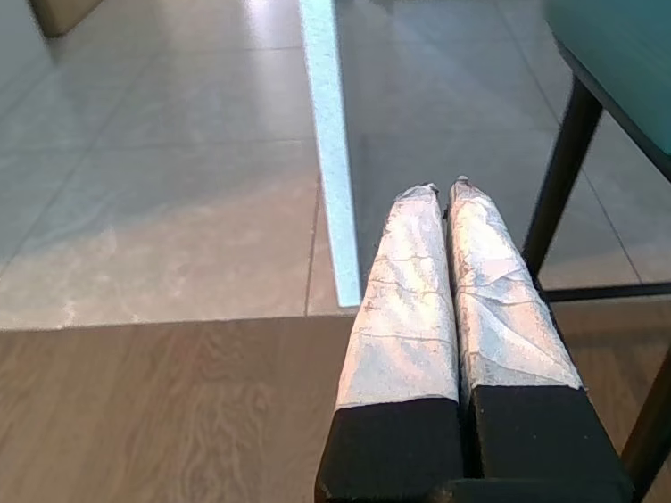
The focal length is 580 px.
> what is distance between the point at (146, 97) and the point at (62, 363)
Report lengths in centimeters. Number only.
98.4
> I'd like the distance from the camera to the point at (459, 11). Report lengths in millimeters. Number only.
2090
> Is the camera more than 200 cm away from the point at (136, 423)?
No.
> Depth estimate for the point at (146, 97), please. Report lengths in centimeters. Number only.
174.7
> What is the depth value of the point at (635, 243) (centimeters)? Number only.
109.1
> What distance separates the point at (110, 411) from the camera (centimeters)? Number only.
92.9
